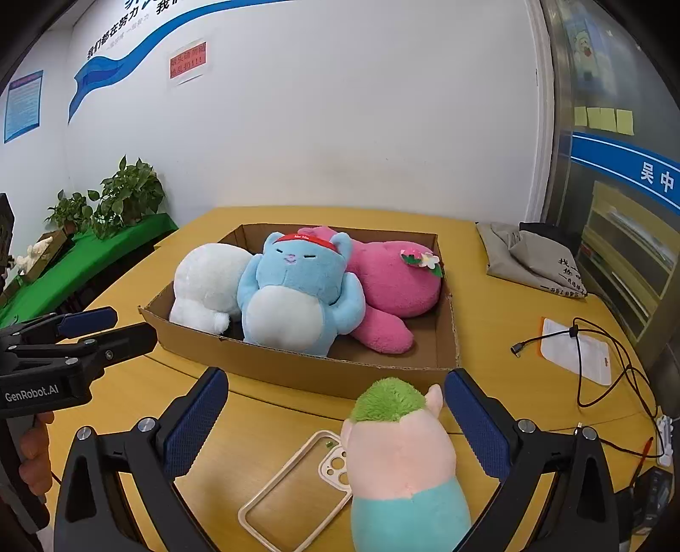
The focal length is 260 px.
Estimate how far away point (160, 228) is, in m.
1.103
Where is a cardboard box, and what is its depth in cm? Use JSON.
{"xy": [352, 367], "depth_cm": 25.9}
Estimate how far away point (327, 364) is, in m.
0.265
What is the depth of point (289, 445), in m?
0.254
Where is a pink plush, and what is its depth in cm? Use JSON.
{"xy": [398, 290], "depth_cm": 36.2}
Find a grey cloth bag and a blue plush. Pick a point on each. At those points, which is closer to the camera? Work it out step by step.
Grey cloth bag: pixel (525, 257), depth ≈ 50.8 cm
Blue plush: pixel (298, 297), depth ≈ 30.2 cm
Compare the depths: 30.2 < 50.8
Answer: blue plush
